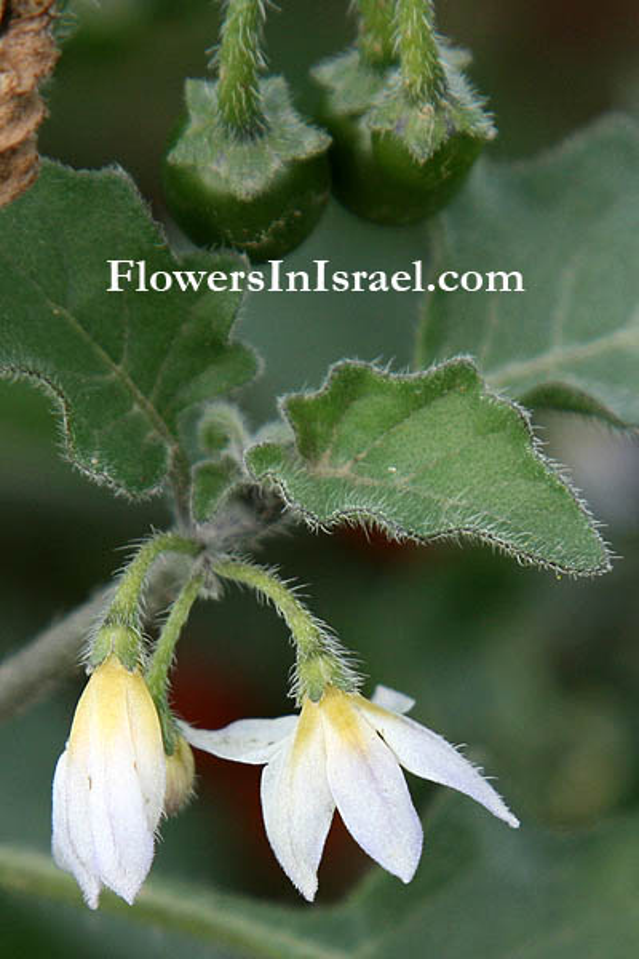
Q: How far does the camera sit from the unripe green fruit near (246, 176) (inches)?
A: ~4.0 inches
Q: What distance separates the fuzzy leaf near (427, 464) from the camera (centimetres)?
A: ~9.2 centimetres
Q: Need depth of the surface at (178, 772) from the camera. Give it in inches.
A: ~3.7 inches
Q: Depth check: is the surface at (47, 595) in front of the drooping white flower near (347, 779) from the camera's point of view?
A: no
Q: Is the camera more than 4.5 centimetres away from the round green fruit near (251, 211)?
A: yes
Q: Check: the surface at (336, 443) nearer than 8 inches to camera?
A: yes
